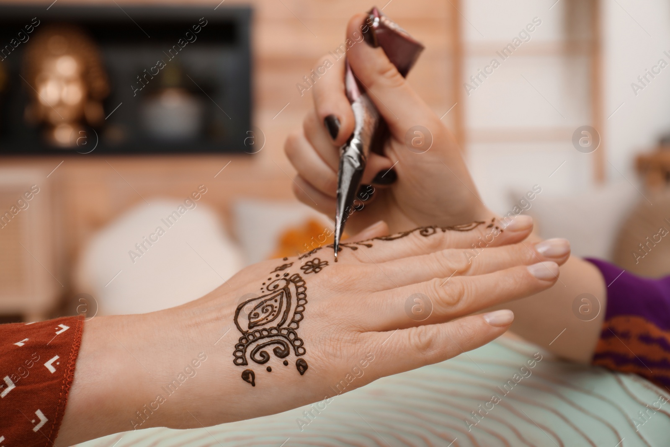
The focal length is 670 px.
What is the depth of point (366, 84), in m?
0.70
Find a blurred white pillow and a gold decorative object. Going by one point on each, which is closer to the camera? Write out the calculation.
Blurred white pillow: at (157, 260), depth ~ 143.8 cm
Gold decorative object: at (63, 82), depth ~ 167.9 cm
Depths: 143.8 < 167.9
Answer: blurred white pillow
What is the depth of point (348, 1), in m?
1.74
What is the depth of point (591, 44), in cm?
176.7
